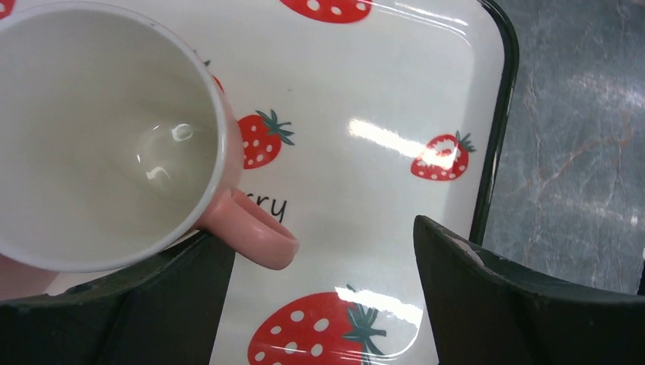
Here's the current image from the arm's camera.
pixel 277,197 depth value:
206 millimetres
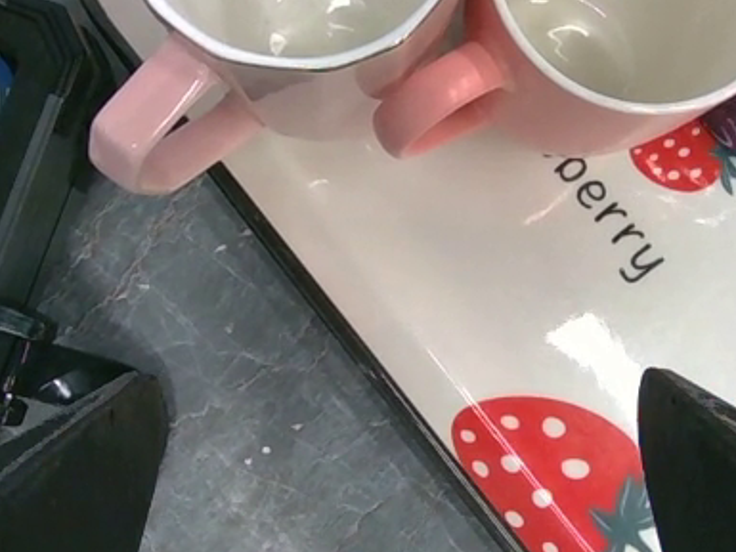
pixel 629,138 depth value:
222 millimetres
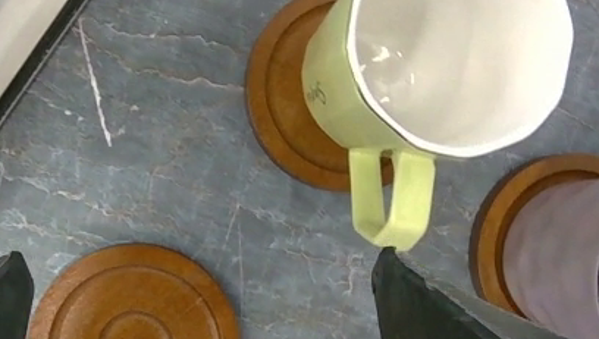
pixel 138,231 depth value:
328 millimetres
